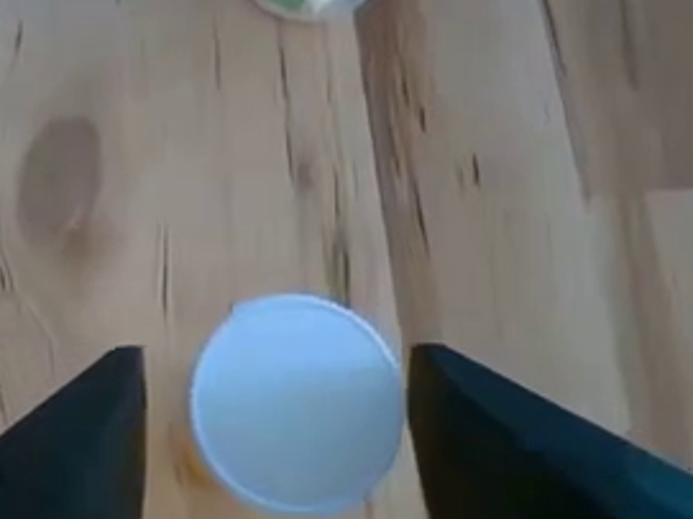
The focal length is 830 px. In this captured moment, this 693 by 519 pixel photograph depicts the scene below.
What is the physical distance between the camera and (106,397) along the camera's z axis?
85mm

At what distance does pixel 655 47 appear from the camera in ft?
0.66

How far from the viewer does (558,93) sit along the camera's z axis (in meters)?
0.19

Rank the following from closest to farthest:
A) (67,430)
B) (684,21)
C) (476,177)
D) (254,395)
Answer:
(67,430)
(254,395)
(476,177)
(684,21)

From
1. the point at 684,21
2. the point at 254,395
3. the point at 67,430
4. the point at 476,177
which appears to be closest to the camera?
the point at 67,430

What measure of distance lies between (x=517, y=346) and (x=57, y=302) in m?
0.09

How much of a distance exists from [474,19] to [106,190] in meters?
0.09

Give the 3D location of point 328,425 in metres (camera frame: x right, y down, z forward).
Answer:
(-0.003, 0.020, 0.102)

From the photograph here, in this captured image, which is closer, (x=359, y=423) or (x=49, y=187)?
(x=359, y=423)

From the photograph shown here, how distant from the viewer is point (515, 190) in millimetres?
184

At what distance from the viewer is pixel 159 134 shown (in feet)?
0.56

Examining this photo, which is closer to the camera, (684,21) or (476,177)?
(476,177)

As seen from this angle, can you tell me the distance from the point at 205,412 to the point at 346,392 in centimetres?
1.7

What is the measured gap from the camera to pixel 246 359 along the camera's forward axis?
101 millimetres

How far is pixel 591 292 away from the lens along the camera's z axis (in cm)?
18.2

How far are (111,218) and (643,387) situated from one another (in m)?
0.11

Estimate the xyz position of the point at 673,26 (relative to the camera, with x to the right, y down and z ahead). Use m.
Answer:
(0.075, -0.054, 0.205)

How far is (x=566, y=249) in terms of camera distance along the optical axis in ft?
0.60

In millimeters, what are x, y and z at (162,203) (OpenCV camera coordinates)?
(-38, -12, 166)

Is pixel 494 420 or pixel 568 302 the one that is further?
pixel 568 302

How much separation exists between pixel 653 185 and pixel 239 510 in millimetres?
114

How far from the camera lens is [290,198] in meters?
0.17

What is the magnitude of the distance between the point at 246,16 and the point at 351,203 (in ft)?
0.16
